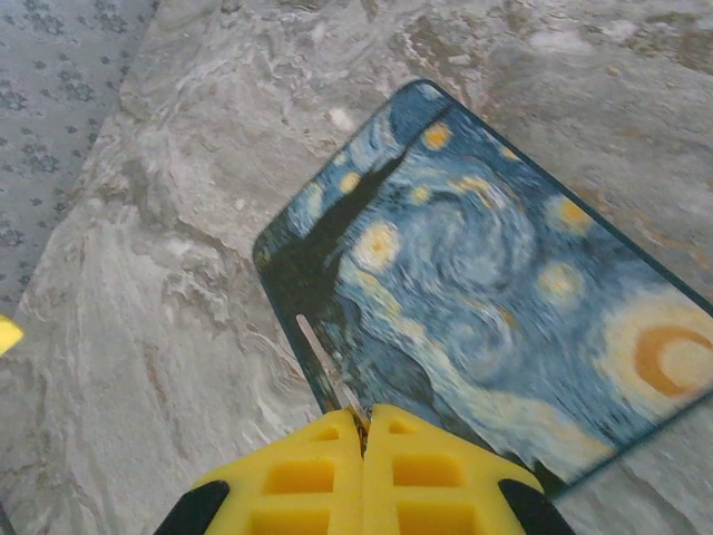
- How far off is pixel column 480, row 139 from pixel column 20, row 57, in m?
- 0.673 m
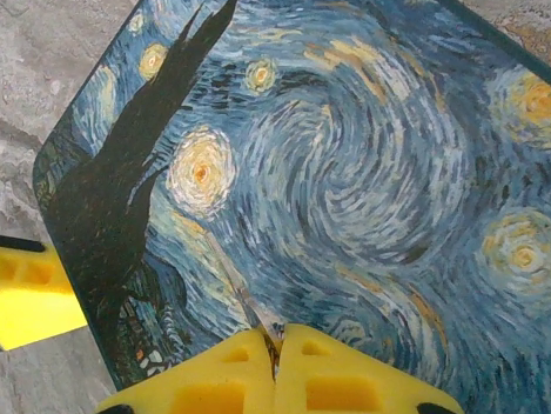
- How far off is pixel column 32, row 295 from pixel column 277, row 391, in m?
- 0.153 m
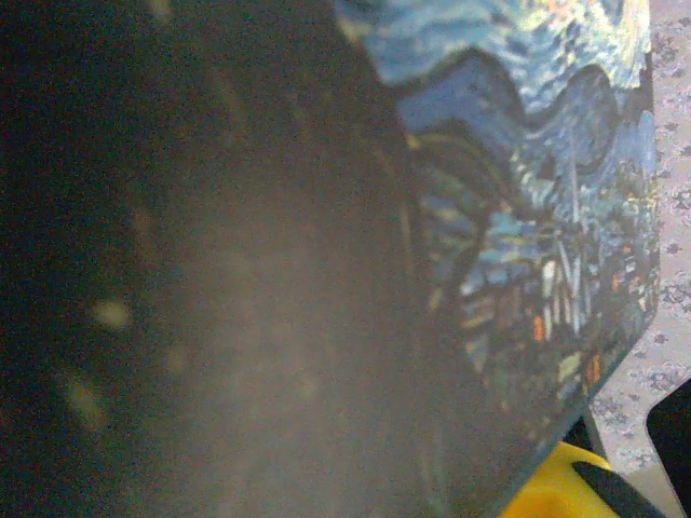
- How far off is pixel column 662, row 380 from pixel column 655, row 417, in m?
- 0.522 m
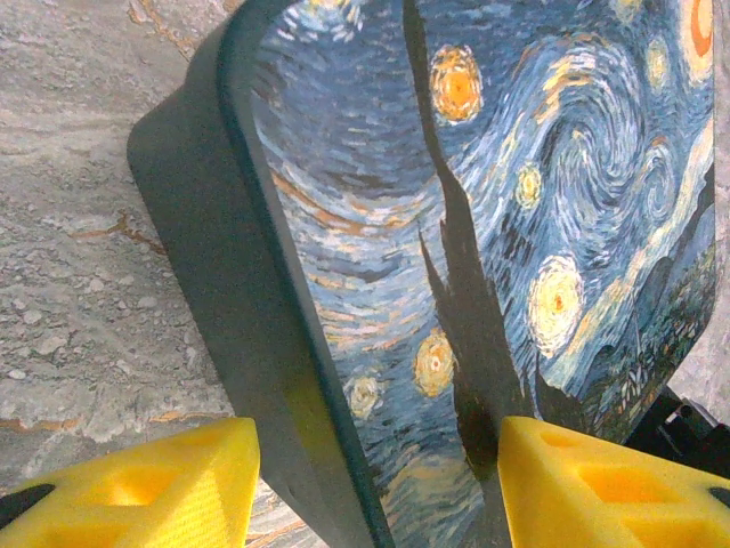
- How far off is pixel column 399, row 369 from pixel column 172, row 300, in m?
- 0.077 m
